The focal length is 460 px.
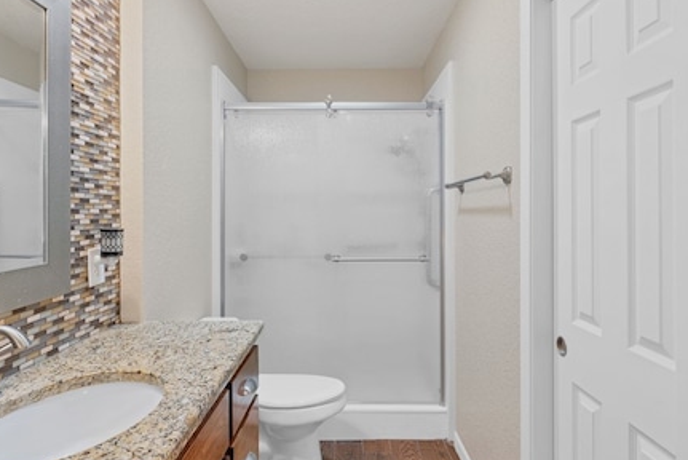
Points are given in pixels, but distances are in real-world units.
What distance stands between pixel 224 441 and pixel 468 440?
4.86 ft

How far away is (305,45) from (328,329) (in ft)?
6.01

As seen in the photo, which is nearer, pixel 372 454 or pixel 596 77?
pixel 596 77

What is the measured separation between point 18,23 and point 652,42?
1453 mm

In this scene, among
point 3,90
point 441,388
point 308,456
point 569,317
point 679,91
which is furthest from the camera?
point 441,388

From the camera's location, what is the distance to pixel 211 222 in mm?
2533

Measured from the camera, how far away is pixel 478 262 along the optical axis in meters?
2.04

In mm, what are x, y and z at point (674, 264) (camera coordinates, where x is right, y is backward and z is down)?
(643, -910, 65)

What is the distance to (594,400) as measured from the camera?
124 centimetres

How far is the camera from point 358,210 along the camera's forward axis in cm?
268

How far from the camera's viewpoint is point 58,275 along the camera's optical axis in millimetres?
1243

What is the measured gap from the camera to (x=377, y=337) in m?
2.72

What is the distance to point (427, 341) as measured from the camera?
269cm

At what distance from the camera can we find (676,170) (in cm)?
88

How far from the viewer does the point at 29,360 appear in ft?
3.81

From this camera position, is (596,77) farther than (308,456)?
No

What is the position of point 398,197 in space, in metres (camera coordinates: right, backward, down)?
(0.31, -2.67, -0.20)

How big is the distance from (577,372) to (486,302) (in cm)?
62

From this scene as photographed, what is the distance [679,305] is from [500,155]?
37.3 inches

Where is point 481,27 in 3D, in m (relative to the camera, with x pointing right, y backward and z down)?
(0.59, -1.93, -0.87)

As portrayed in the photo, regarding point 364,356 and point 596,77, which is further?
point 364,356

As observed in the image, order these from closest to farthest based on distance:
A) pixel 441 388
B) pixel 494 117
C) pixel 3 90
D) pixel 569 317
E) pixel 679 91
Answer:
1. pixel 679 91
2. pixel 3 90
3. pixel 569 317
4. pixel 494 117
5. pixel 441 388

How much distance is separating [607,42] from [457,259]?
143cm
